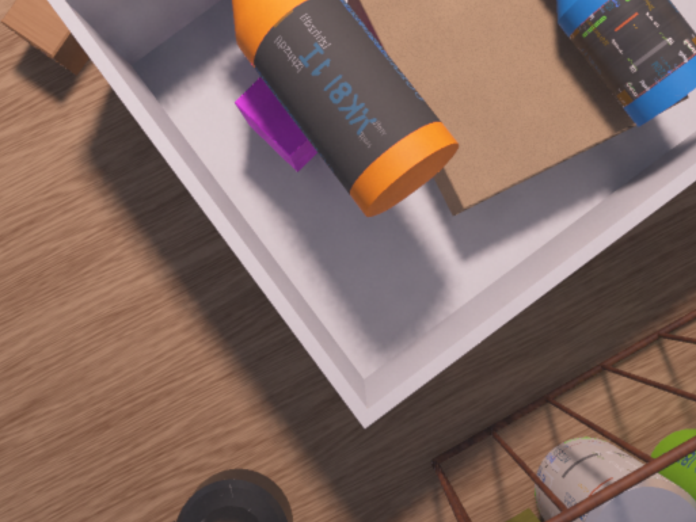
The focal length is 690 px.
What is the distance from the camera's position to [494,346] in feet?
1.643

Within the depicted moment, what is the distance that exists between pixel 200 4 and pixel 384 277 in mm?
235

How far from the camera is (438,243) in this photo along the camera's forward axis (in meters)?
0.500

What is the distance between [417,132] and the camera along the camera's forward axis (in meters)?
0.363

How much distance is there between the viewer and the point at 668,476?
0.460m

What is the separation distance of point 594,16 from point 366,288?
9.07 inches

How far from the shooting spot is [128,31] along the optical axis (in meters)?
0.462

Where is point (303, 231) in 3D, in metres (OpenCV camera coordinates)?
(-0.032, -0.022, 0.501)

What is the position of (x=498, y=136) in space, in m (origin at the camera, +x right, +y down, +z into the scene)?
(0.099, -0.082, 0.450)

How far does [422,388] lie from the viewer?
0.500m

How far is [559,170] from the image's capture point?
0.501 m

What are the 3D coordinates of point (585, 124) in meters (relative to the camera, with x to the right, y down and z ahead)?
(0.155, -0.090, 0.450)

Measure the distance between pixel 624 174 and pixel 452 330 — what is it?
7.38 inches

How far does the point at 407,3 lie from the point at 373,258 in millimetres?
175

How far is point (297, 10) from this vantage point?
0.374 meters

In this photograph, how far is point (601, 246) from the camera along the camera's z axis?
0.383 meters
